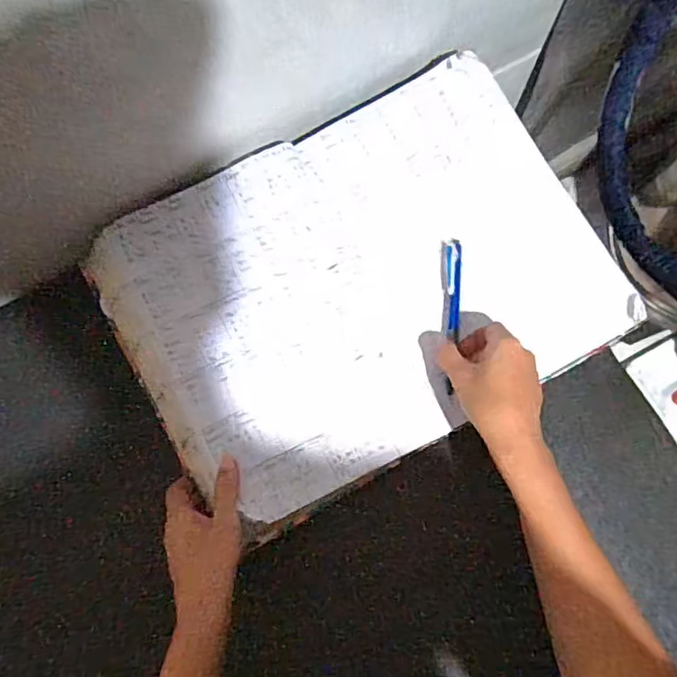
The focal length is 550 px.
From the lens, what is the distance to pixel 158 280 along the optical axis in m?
0.492

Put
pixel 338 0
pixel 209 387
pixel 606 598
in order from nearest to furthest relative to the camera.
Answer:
pixel 606 598
pixel 338 0
pixel 209 387

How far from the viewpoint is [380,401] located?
48.3 centimetres

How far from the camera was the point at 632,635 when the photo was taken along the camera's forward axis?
1.154 feet

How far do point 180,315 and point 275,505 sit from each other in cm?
18.5

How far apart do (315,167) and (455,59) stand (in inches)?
6.53

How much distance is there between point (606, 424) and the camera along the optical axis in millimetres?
495

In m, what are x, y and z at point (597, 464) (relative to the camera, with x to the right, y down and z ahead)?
(0.234, 0.113, 0.493)

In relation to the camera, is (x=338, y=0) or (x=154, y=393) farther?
(x=154, y=393)

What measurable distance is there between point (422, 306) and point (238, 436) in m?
0.200

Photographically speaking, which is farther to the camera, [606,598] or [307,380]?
[307,380]

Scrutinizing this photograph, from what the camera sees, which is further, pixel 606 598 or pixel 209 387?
pixel 209 387

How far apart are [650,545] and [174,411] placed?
43.0cm

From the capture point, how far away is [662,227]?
1.157m

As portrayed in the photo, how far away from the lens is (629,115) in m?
0.678

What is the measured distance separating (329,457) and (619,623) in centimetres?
24.0

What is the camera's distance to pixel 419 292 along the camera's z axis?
19.77 inches

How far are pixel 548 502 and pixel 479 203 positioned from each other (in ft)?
0.905

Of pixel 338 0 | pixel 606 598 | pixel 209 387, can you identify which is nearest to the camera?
pixel 606 598

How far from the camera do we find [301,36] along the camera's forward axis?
1.404 ft

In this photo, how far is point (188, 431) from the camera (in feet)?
1.561

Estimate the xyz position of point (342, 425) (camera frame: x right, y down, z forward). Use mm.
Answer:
(4, 77, 480)

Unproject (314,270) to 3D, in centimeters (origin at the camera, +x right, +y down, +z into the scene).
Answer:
(-2.2, -6.1, 49.5)
